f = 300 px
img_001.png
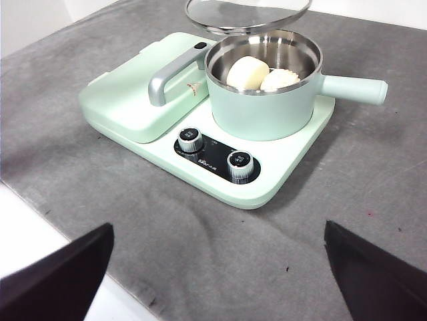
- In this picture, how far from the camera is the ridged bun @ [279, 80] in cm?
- Approx. 39.7 centimeters
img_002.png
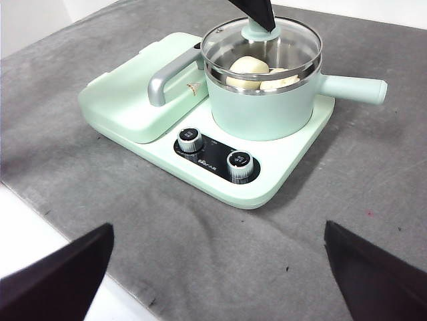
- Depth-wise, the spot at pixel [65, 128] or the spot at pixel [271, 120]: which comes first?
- The spot at pixel [271, 120]
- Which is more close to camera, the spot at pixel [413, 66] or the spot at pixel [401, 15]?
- The spot at pixel [413, 66]
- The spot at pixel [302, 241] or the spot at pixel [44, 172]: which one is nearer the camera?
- The spot at pixel [302, 241]
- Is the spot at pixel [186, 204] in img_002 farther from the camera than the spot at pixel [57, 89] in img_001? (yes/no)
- No
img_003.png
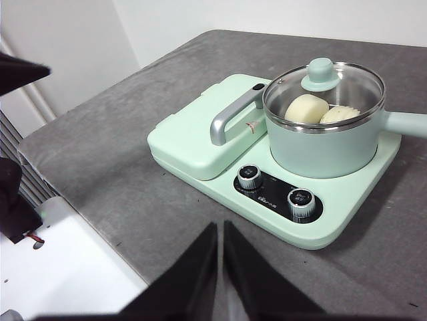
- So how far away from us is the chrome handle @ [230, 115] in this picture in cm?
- Approx. 45.5 centimeters
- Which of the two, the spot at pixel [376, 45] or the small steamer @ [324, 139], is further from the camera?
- The spot at pixel [376, 45]
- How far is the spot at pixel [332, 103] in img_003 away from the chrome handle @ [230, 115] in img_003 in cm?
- Approx. 14.9 centimeters
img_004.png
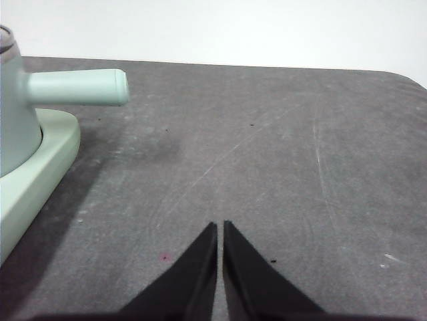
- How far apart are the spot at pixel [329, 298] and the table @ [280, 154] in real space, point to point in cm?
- Approx. 19.6 centimeters
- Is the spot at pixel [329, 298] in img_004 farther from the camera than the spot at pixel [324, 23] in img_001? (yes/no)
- No
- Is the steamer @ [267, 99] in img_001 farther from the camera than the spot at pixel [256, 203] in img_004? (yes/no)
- Yes
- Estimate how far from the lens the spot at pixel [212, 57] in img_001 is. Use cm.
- Approx. 42.2 centimeters
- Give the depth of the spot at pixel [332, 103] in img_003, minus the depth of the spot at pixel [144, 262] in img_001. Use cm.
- 6.5 centimeters
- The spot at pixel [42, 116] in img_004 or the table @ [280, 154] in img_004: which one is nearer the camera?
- The spot at pixel [42, 116] in img_004
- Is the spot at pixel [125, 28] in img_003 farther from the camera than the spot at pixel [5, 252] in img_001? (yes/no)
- Yes
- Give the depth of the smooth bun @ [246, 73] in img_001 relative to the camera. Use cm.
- Approx. 41.4 centimeters
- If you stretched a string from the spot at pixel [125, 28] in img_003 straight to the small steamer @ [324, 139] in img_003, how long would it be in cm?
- Approx. 149.0 centimeters
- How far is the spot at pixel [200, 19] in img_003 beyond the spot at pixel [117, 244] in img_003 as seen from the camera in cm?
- Approx. 68.0 centimeters
